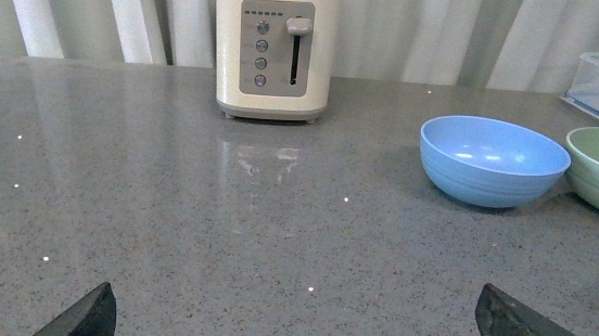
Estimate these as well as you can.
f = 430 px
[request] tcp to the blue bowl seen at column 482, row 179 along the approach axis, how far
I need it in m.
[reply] 0.266m
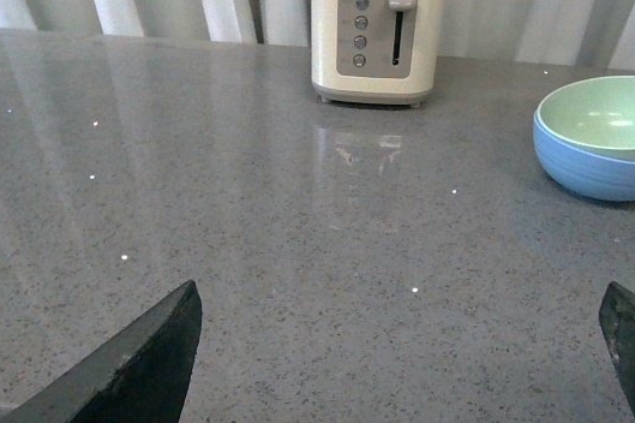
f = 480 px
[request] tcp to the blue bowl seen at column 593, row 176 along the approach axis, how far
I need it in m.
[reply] 0.272m
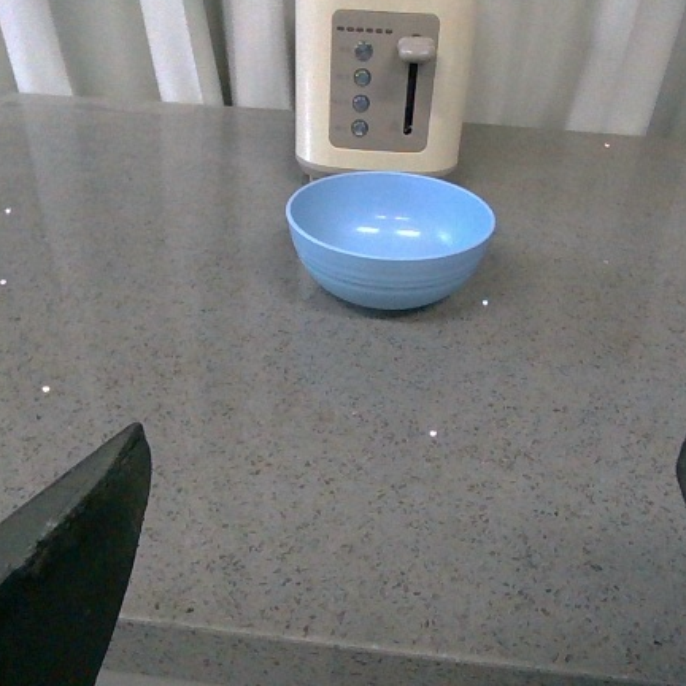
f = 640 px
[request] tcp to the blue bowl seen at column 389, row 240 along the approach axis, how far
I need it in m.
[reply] 0.368m
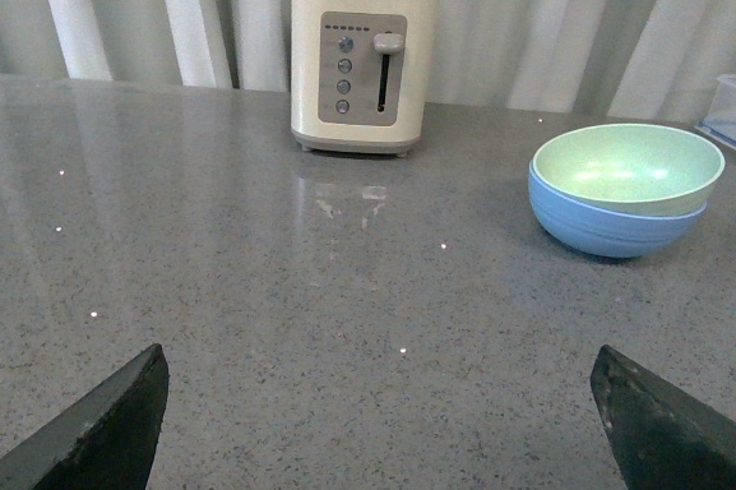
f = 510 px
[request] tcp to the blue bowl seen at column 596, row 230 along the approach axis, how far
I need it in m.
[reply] 0.272m
